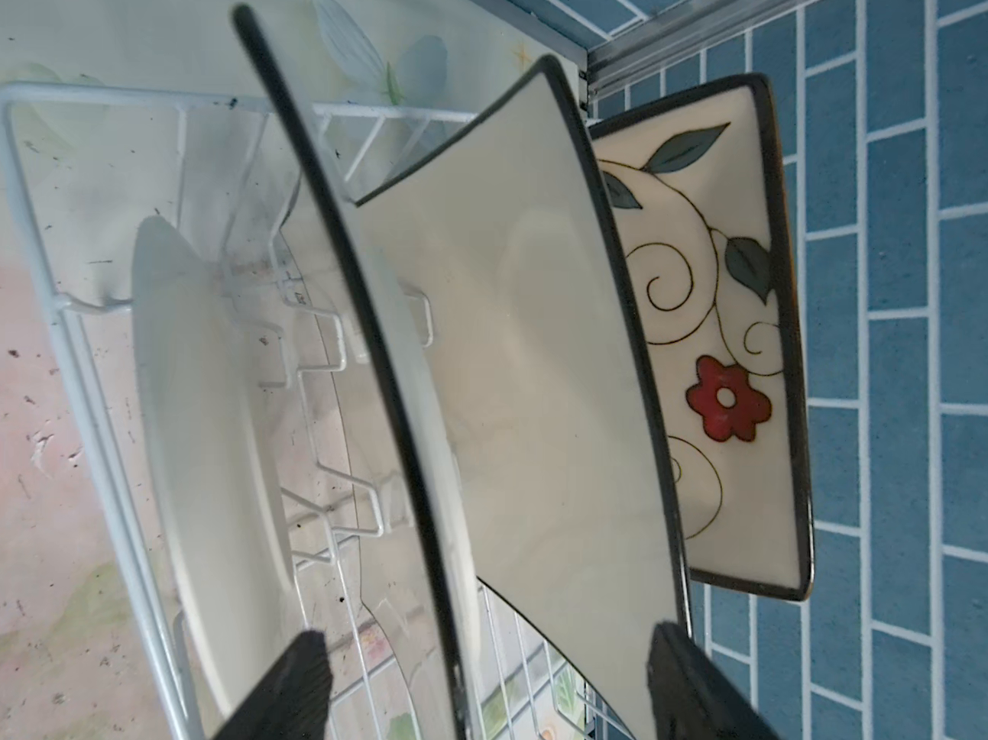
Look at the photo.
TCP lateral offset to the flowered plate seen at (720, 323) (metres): 0.11 right
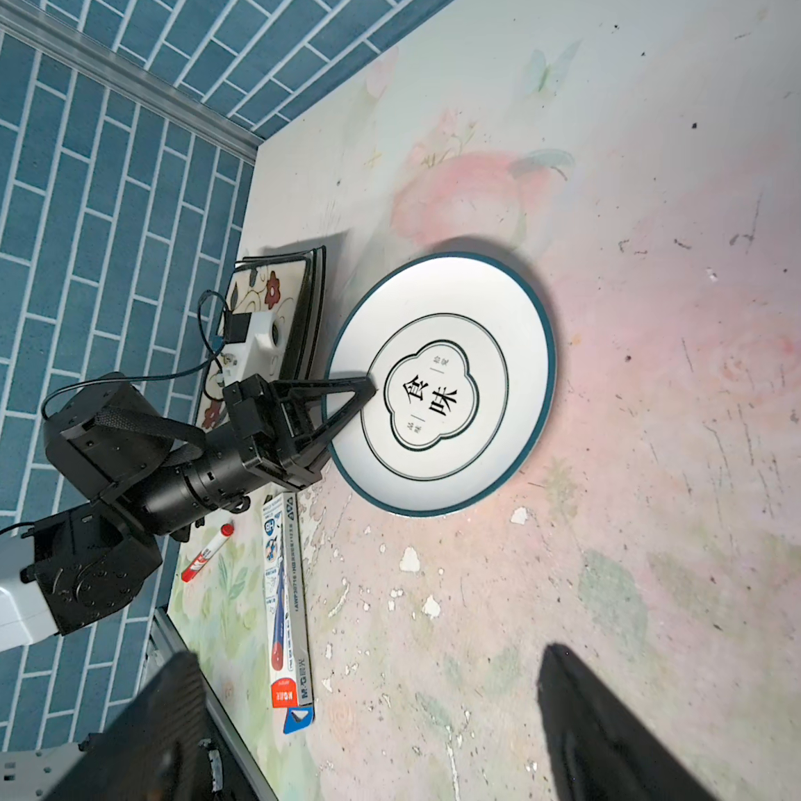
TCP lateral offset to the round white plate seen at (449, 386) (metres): 0.07 right
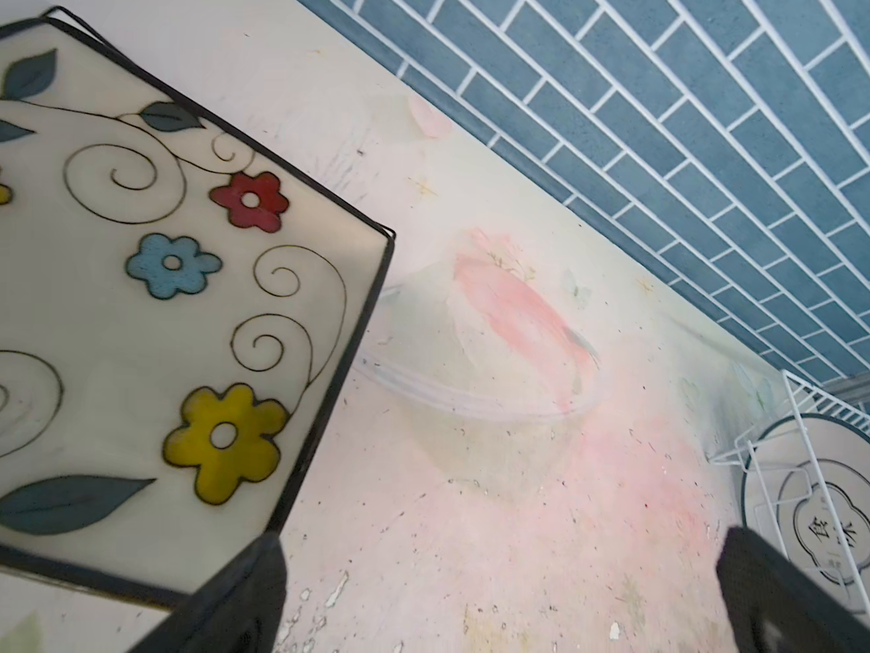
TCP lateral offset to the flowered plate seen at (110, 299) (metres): 0.17 left
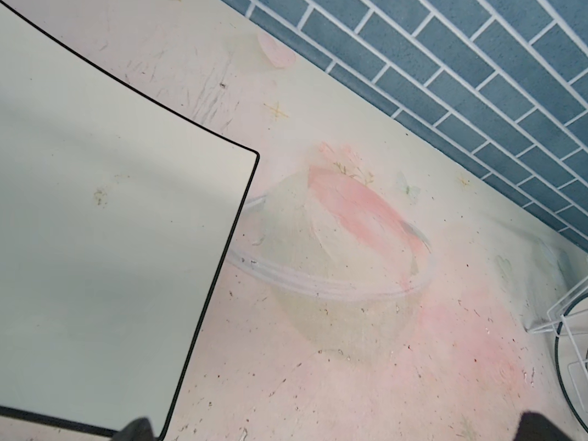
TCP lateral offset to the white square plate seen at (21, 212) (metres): 0.19 left
